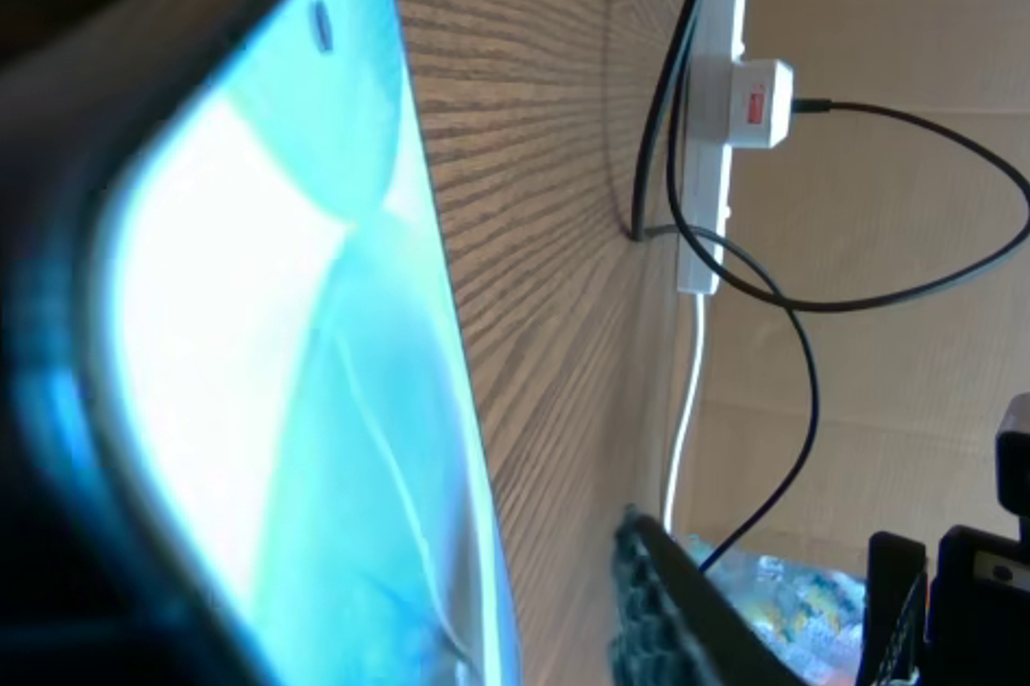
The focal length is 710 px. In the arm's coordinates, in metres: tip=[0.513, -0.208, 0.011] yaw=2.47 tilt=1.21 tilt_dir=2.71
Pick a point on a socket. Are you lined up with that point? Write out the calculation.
Socket: pixel (713, 186)
Spot straight below the gripper: (350, 523)
Gap right in the image ~ 0.386 m
Gap up in the image ~ 0.028 m
Image right, in the arm's axes = (cos(yaw), sin(yaw)) = (cos(2.47), sin(2.47)) = (-0.783, 0.622)
Image up, in the arm's axes = (-sin(yaw), cos(yaw)) = (-0.622, -0.783)
Move = gap right * image right + gap up * image up = 0.386 * (-0.783, 0.622) + 0.028 * (-0.622, -0.783) = (-0.320, 0.218) m
Goal = tip + move = (0.513, -0.208) + (-0.320, 0.218) = (0.193, 0.010) m
Distance to move = sqrt((-0.320)**2 + 0.218**2) = 0.387 m
Lined up (within 0.02 m)? 0.387 >= 0.02, so no
